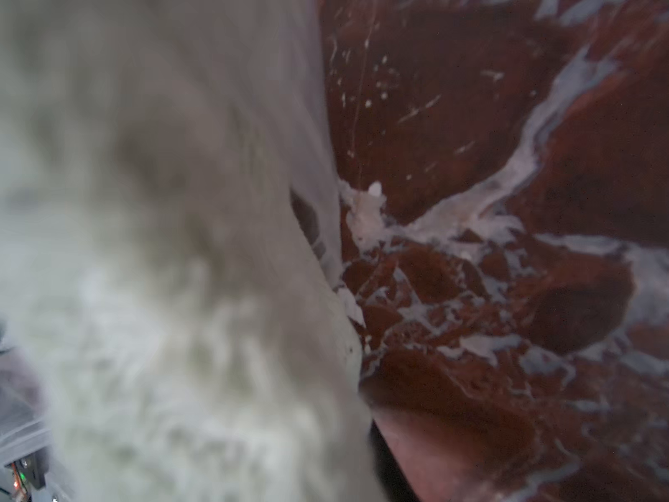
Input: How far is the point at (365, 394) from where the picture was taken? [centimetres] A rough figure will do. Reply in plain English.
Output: The distance from the camera to the point at (365, 394) is 12cm.
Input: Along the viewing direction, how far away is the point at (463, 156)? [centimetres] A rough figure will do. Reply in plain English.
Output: Relative to the camera, the point at (463, 156) sits at a depth of 9cm.
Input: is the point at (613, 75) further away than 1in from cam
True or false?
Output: true
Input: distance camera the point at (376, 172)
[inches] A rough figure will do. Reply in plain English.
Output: The estimated depth of the point at (376, 172) from the camera is 4in.
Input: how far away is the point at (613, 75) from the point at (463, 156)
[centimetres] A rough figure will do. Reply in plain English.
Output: A string stretched from the point at (463, 156) to the point at (613, 75) would measure 4cm.
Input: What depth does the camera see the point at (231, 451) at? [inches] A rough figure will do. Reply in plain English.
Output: The point at (231, 451) has a depth from the camera of 2in.
